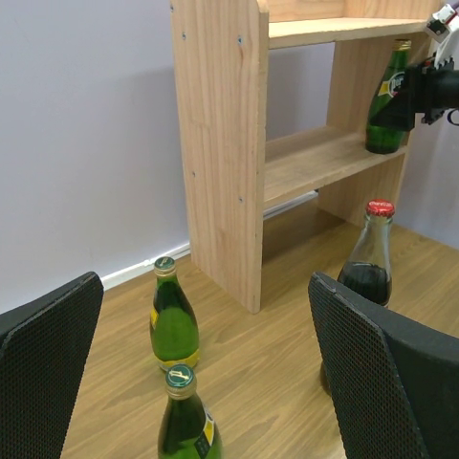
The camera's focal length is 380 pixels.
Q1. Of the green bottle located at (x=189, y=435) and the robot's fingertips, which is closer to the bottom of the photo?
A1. The green bottle located at (x=189, y=435) is closer to the bottom edge than the robot's fingertips.

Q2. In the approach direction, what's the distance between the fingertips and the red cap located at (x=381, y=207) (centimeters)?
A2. Looks like 17.8 centimeters.

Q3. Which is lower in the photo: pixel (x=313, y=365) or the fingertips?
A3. Pixel (x=313, y=365) is lower in the photo.

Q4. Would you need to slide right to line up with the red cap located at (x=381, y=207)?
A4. Yes.

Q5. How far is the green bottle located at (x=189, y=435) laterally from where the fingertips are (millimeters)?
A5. Roughly 20 millimeters to the left for the green bottle located at (x=189, y=435).

